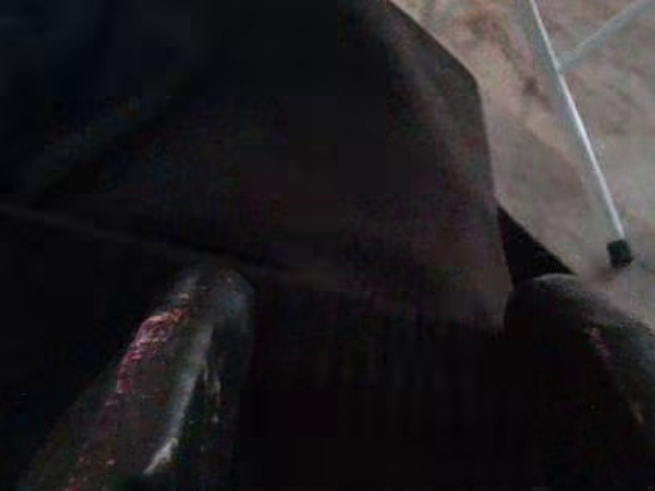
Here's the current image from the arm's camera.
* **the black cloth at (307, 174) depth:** 12.0 centimetres
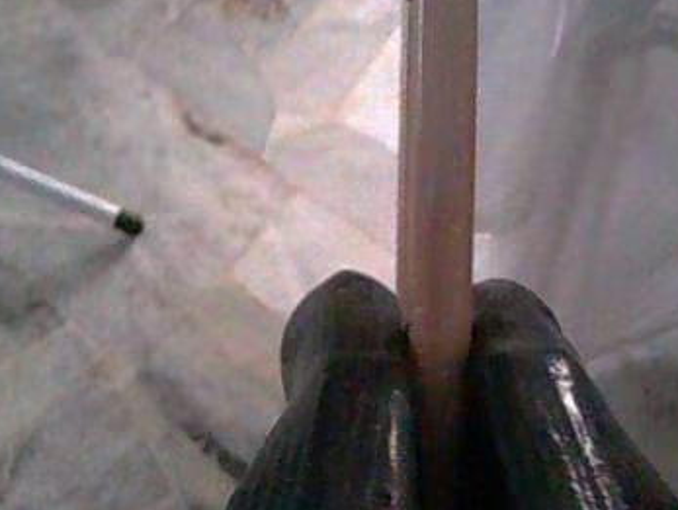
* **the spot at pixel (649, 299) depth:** 73.4 centimetres
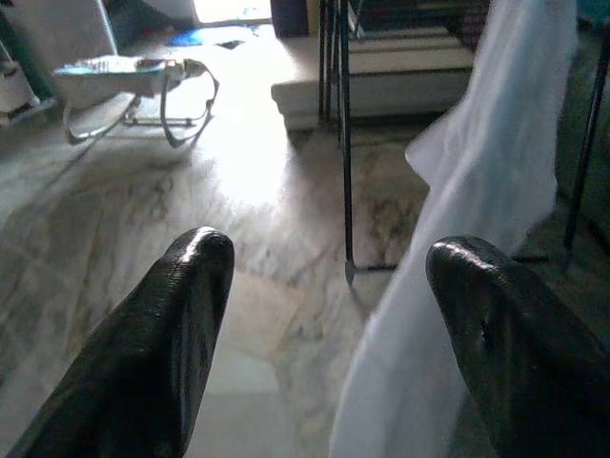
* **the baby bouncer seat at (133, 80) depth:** 130.7 centimetres
